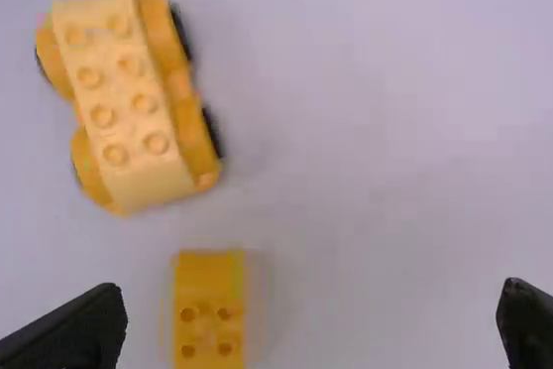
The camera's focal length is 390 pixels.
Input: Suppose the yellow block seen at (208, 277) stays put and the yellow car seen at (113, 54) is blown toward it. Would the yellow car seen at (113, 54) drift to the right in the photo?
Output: yes
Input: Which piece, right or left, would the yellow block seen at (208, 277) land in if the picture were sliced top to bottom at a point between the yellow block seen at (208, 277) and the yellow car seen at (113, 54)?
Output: right
